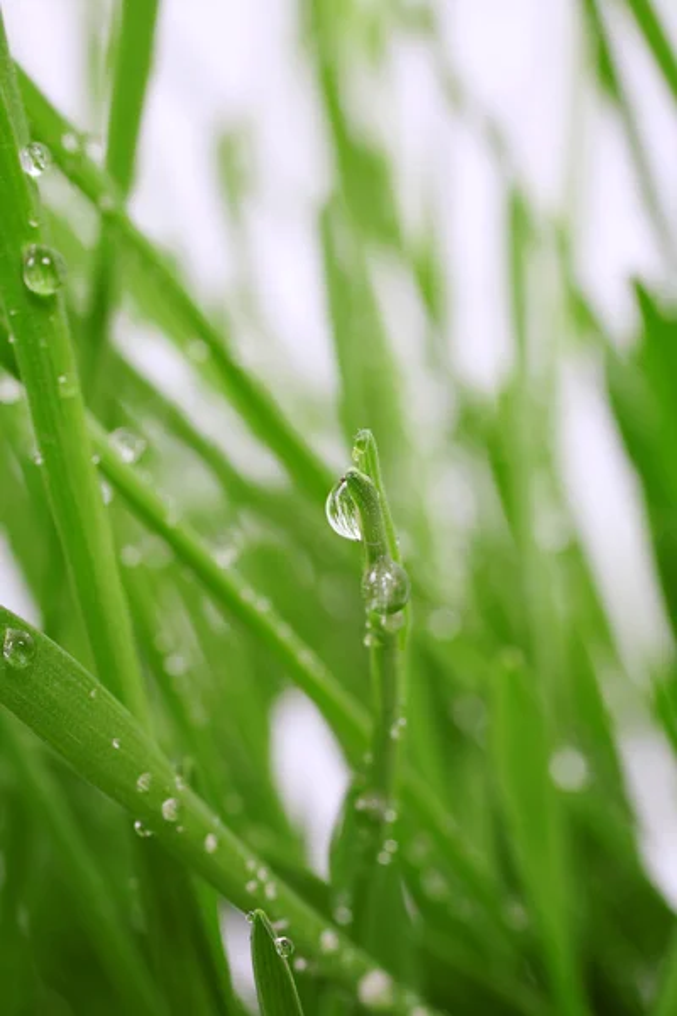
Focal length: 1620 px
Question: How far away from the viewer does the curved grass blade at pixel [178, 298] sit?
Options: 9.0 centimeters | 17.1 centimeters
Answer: 9.0 centimeters

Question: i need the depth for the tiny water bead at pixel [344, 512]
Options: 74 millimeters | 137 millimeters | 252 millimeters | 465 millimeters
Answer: 74 millimeters

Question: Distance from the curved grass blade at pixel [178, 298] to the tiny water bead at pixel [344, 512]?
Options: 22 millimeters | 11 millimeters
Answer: 22 millimeters

